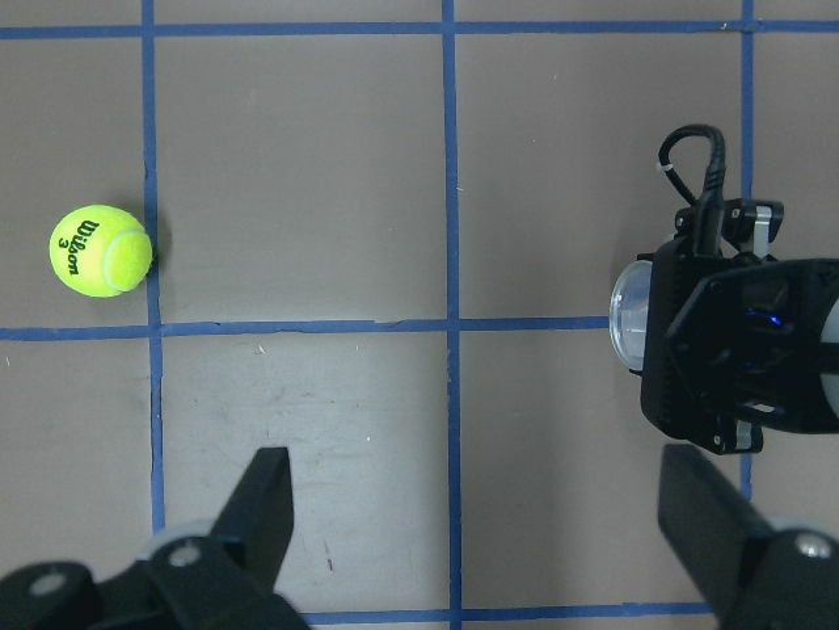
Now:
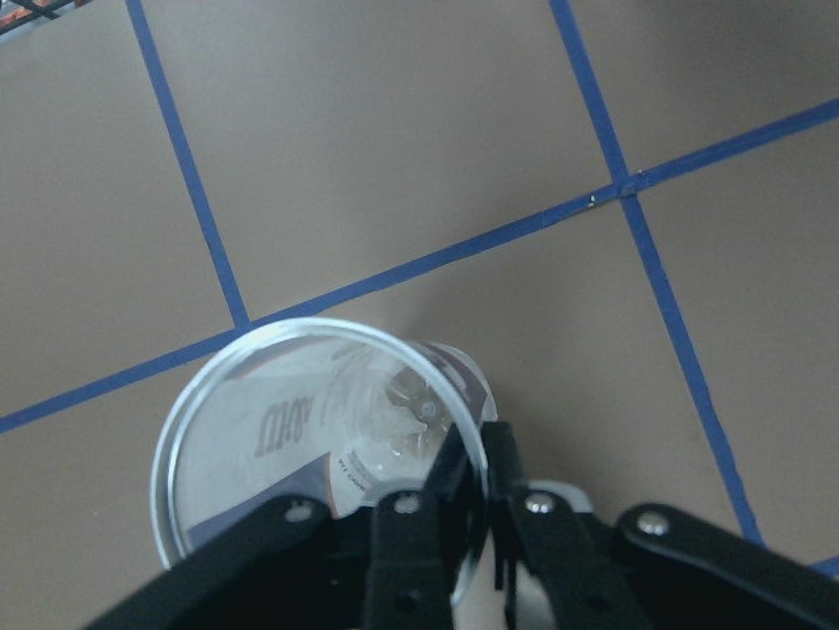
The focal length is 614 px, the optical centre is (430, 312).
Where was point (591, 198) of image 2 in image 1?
[724, 24]
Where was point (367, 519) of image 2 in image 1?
on the gripper
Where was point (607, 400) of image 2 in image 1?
[686, 165]
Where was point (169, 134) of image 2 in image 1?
out of view
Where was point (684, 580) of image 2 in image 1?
on the gripper
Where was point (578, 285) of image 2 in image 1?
[695, 80]
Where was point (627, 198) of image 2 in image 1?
[746, 33]
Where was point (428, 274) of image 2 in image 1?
[596, 35]
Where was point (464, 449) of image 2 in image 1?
moved
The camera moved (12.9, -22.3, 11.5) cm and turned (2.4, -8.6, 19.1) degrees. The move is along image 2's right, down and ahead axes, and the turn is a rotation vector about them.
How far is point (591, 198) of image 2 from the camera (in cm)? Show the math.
Match in image 1: (724, 24)
Lens distortion: small
Corrected for the turn = (724, 24) rotated by (-2.4, 8.6, -19.1) degrees = (720, -65)
Parallax in y = -65 - 198 = -263 px
Pixels from centre = -65 - 312 = -377 px
Depth = (focal length * move down - pixels from centre * move ahead) / parallax = (614 * (-22.3) - (-377) * 11.5) / (-263) = (-13692.2 - (-4335.5)) / (-263) = -9356.7 / (-263) = 35.6 cm
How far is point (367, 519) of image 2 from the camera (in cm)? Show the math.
Match in image 1: it moves with the camera, so can't triangulate
Estimated depth: about 11.1 cm
